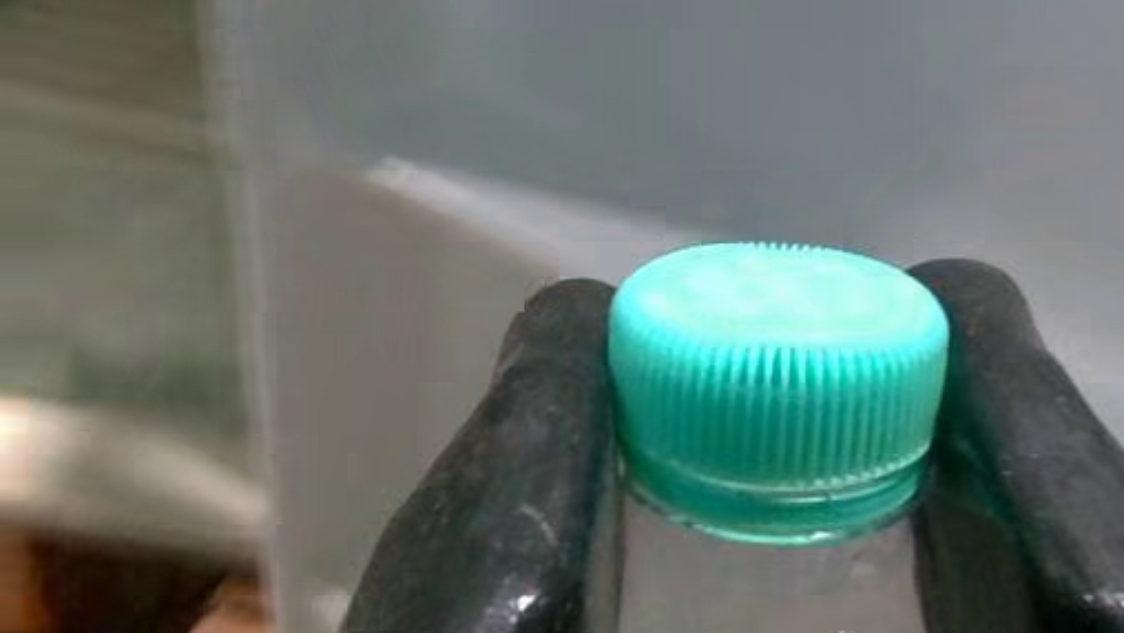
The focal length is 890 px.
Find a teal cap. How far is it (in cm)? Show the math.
Location: (777, 366)
Opposite edges: (614, 378), (936, 407)
Size in pixels = sqrt((936 - 614)**2 + (407 - 378)**2) = 323 px
Physical size ~ 2.7 cm
Depth = focal length * physical size / size in pixels = 890 * 2.7 / 323 = 7.4 cm
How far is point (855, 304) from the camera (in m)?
0.076
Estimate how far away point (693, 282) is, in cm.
8.0
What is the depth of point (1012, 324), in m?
0.078
